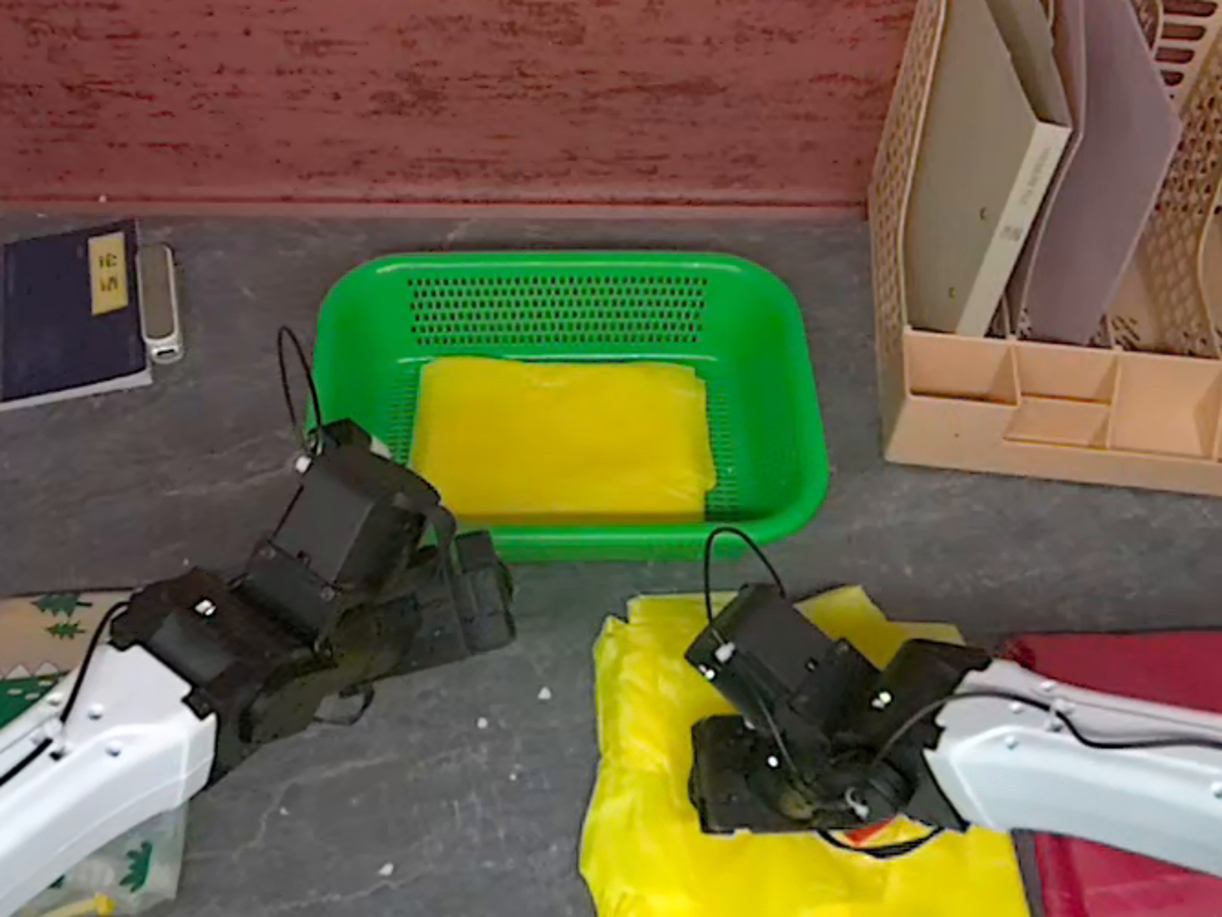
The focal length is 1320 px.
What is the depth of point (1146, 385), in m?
1.018
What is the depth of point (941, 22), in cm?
100.7
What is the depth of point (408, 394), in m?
1.086
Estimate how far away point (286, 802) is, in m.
0.884
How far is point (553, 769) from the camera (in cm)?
90.3
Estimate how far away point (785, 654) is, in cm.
69.6
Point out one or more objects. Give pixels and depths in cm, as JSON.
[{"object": "dark blue book", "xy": [63, 321], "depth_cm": 113.5}, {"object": "grey purple folder", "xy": [1129, 108], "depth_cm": 95.1}, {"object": "beige file organizer", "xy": [1104, 213], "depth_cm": 102.2}]
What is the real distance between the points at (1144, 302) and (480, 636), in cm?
73.4
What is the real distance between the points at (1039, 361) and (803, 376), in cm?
19.1
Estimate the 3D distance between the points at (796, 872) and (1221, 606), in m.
0.400
